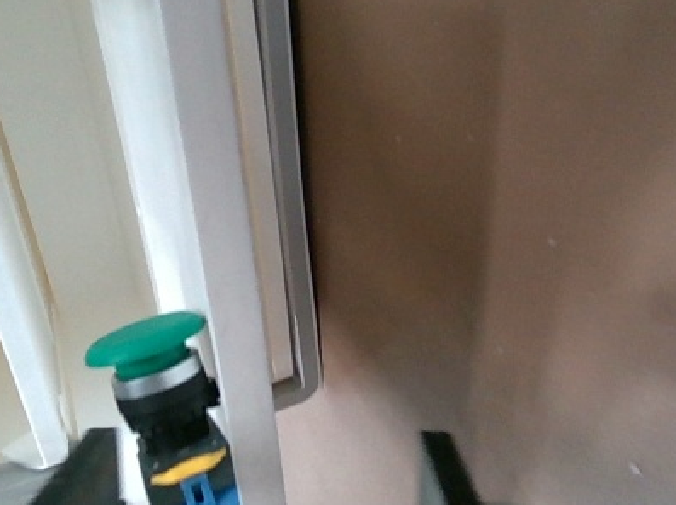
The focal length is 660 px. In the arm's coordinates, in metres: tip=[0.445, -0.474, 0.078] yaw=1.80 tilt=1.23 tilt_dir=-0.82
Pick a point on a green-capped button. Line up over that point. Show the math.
Green-capped button: at (160, 402)
Where the gripper would land: (540, 378)
Offset right in the image: about -0.052 m
Offset up in the image: about -0.017 m
Image right, in the arm's axes = (cos(yaw), sin(yaw)) = (cos(1.80), sin(1.80)) = (-0.227, 0.974)
Image up, in the arm's axes = (-sin(yaw), cos(yaw)) = (-0.974, -0.227)
Move = offset right * image right + offset up * image up = -0.052 * (-0.227, 0.974) + (-0.017) * (-0.974, -0.227) = (0.028, -0.047) m
New position = tip + move = (0.445, -0.474) + (0.028, -0.047) = (0.473, -0.521) m
Distance to move = sqrt(0.028^2 + (-0.047)^2) = 0.055 m
Lined up before moving (within 0.02 m)? 0.055 >= 0.02, so no
